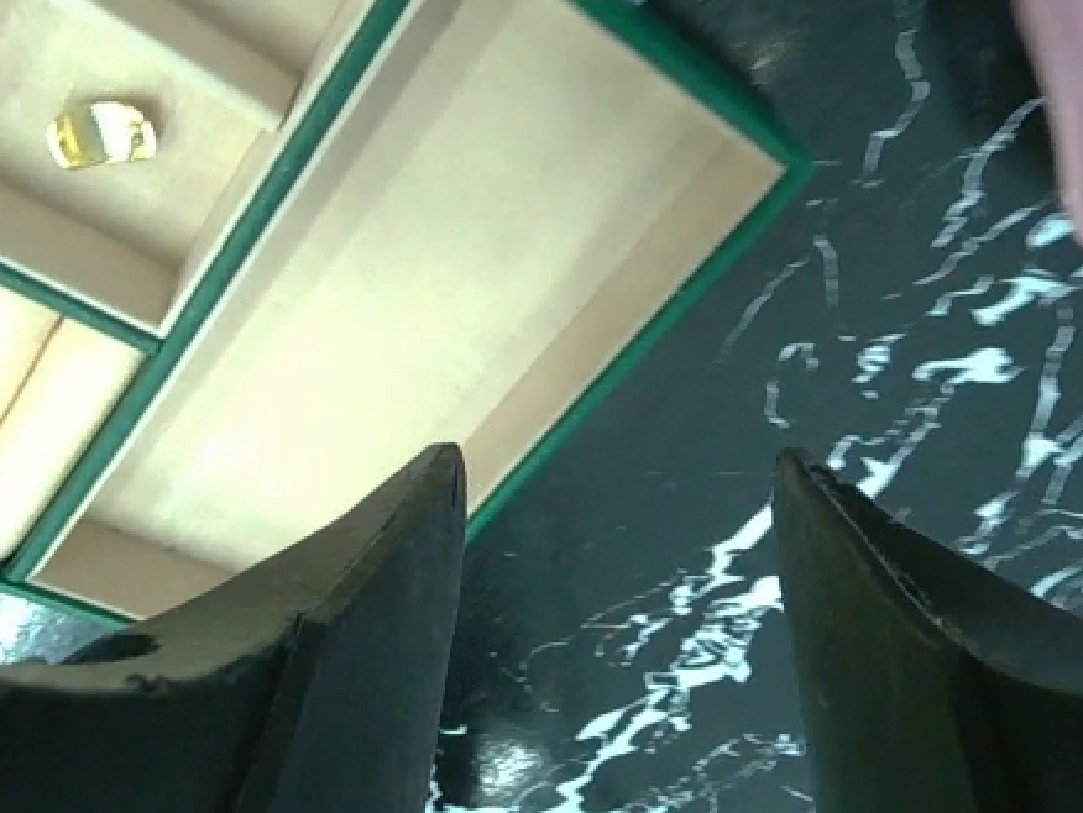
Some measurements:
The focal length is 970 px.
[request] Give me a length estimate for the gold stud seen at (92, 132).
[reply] Around 16 mm.
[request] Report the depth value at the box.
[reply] Around 171 mm.
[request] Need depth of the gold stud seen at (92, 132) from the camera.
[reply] Around 151 mm.
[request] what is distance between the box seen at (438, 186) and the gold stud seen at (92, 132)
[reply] Around 55 mm.
